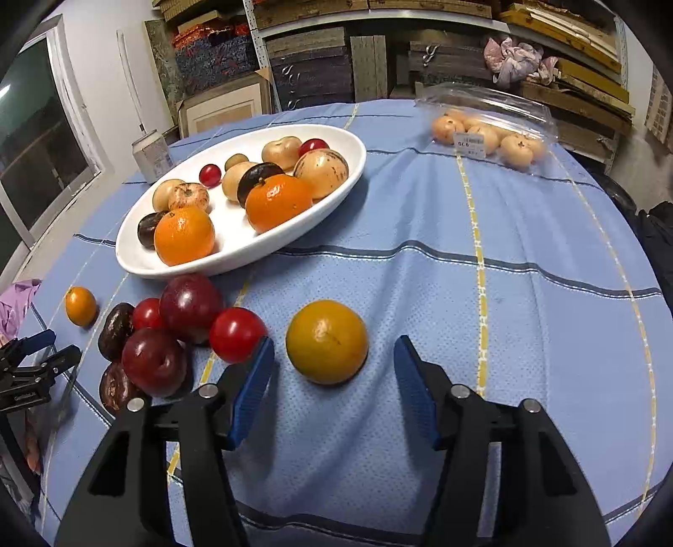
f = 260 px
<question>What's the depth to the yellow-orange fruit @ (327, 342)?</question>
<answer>0.101 m</answer>
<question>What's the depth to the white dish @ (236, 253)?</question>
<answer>0.137 m</answer>
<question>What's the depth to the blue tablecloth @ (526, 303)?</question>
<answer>0.126 m</answer>
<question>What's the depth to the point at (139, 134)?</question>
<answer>0.975 m</answer>
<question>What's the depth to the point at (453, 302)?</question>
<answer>0.137 m</answer>
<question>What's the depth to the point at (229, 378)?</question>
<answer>0.080 m</answer>
